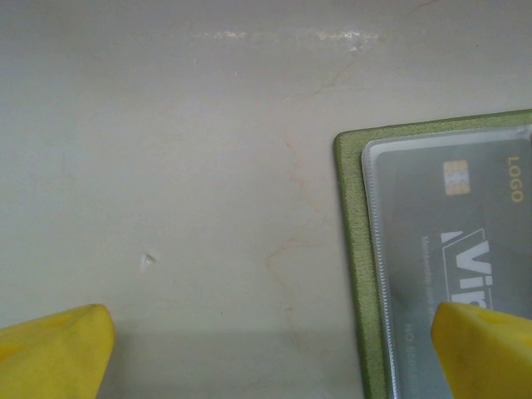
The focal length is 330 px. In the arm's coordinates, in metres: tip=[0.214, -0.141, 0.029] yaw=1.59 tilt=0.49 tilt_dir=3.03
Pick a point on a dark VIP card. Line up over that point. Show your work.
Dark VIP card: pixel (450, 201)
Spot straight below the gripper: (267, 301)
Gap right in the image ~ 0.066 m
Gap up in the image ~ 0.034 m
Image right, in the arm's axes = (cos(yaw), sin(yaw)) = (cos(1.59), sin(1.59)) = (-0.019, 1.000)
Image up, in the arm's axes = (-sin(yaw), cos(yaw)) = (-1.000, -0.019)
Move = gap right * image right + gap up * image up = 0.066 * (-0.019, 1.000) + 0.034 * (-1.000, -0.019) = (-0.035, 0.065) m
Goal = tip + move = (0.214, -0.141) + (-0.035, 0.065) = (0.179, -0.076) m
Length of the move = sqrt((-0.035)**2 + 0.065**2) = 0.074 m
Lined up before the move (within 0.02 m)? 0.074 >= 0.02, so no
